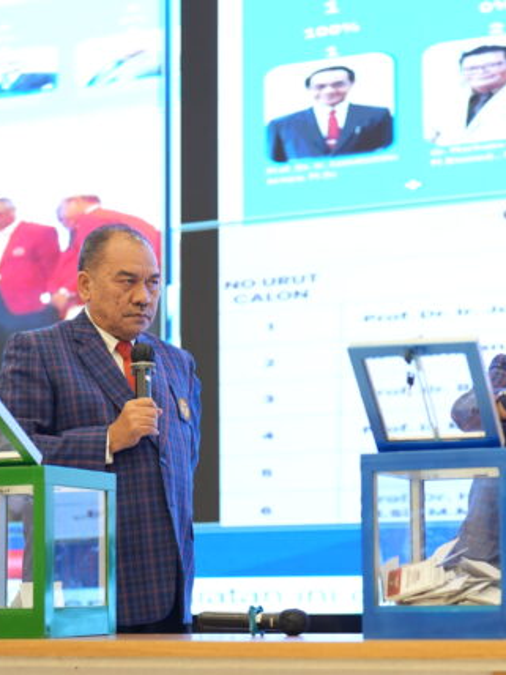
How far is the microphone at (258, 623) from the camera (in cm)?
315.0
